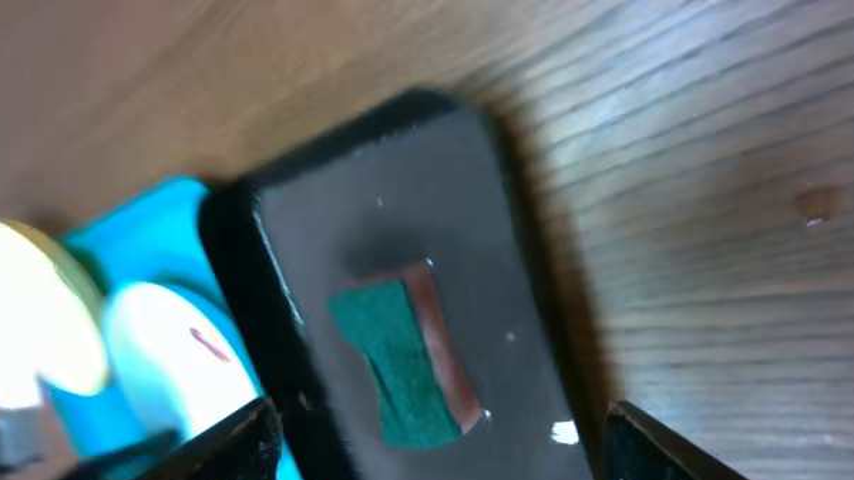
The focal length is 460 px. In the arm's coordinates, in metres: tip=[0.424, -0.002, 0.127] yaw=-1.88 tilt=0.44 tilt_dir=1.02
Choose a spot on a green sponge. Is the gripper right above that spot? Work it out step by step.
Green sponge: pixel (372, 311)
Going straight down, the gripper lands at: (563, 246)
Offset right in the picture ≈ -0.087 m
Offset up in the picture ≈ -0.038 m
Picture right, in the arm's axes = (cos(yaw), sin(yaw)) = (cos(-1.88), sin(-1.88)) = (-0.304, -0.953)
Picture up, in the arm's axes = (-sin(yaw), cos(yaw)) = (0.953, -0.304)
Move = offset right × picture right + offset up × picture up = -0.087 × (-0.304, -0.953) + (-0.038) × (0.953, -0.304) = (-0.010, 0.094) m
New position = tip + move = (0.424, -0.002) + (-0.010, 0.094) = (0.414, 0.092) m
Length of the move = √((-0.010)² + 0.094²) = 0.095 m
Lined up (within 0.02 m)? 0.095 ≥ 0.02, so no
